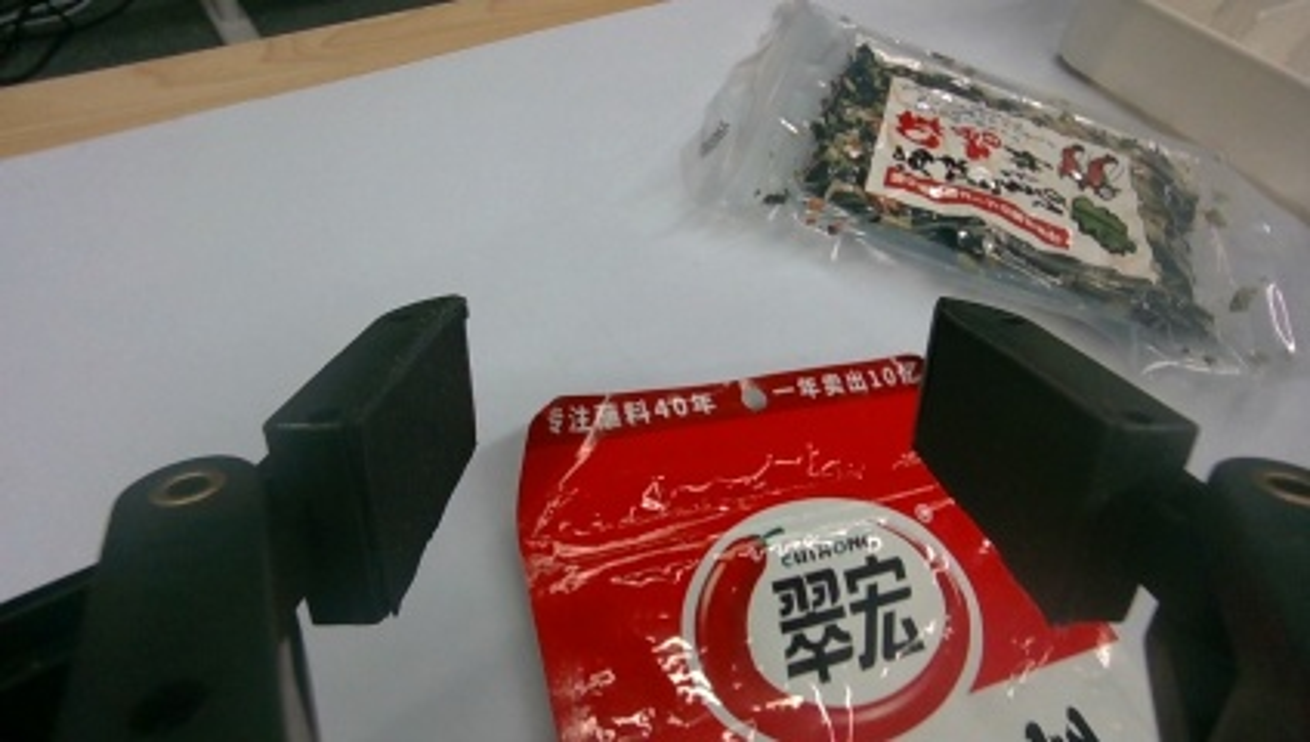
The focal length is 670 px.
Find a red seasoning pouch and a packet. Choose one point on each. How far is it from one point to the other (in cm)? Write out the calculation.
Red seasoning pouch: pixel (780, 598), depth ~ 17.8 cm
Packet: pixel (1079, 221), depth ~ 27.9 cm
Gap in the image plane ~ 19.1 cm
Depth gap = 27.9 - 17.8 = 10.1 cm
Total distance = sqrt(gap in the image plane**2 + depth gap**2) = sqrt(19.1**2 + 10.1**2) = 21.6 cm
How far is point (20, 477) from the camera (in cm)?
16.9
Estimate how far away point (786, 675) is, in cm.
16.7
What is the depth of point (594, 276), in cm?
24.0
